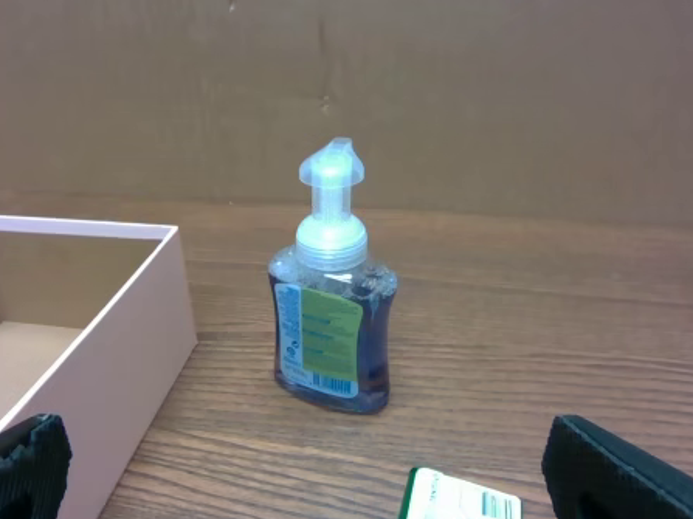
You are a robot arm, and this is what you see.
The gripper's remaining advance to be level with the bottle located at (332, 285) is 18.8 centimetres.
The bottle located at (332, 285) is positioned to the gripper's right.
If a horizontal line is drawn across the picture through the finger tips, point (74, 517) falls below it.
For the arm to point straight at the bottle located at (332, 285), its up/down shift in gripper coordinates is 6.3 centimetres down.
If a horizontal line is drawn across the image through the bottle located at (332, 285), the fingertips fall below it.
